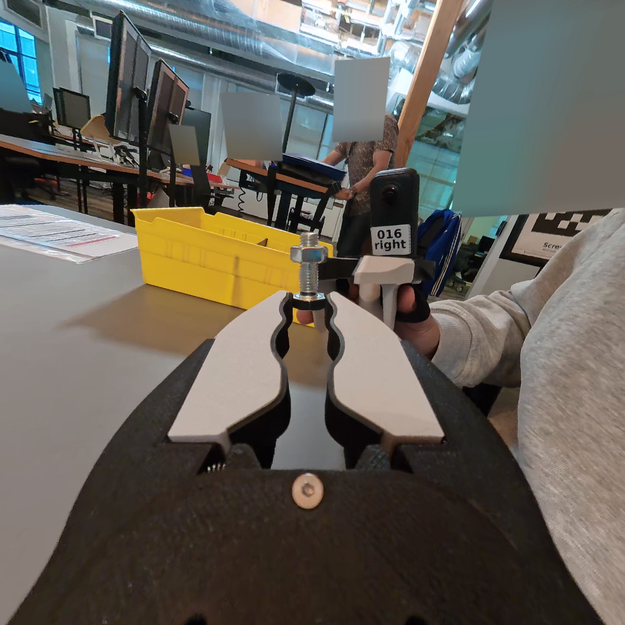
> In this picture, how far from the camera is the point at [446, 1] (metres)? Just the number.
2.084
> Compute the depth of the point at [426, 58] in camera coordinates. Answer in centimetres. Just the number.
223.4
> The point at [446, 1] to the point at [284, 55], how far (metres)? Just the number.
2.885
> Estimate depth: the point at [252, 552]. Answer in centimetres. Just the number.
4.3
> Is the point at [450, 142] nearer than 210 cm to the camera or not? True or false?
false
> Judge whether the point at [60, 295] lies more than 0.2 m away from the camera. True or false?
true
